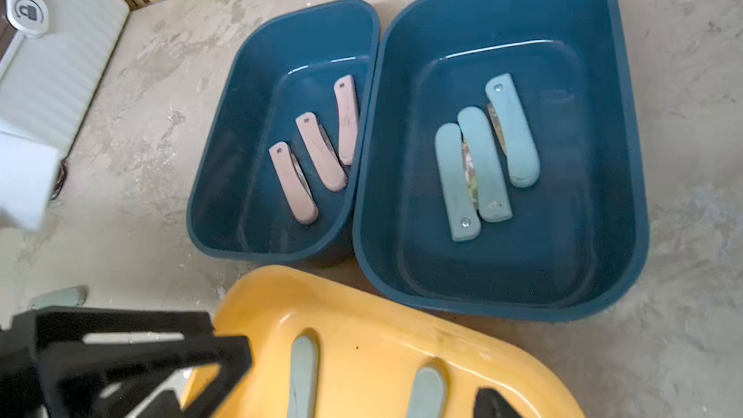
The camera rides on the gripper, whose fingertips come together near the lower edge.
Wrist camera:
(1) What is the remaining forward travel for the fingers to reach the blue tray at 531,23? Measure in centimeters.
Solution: About 28.8 cm.
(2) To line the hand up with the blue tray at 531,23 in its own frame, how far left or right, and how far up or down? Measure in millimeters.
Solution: You'd move 171 mm to the right and 60 mm up.
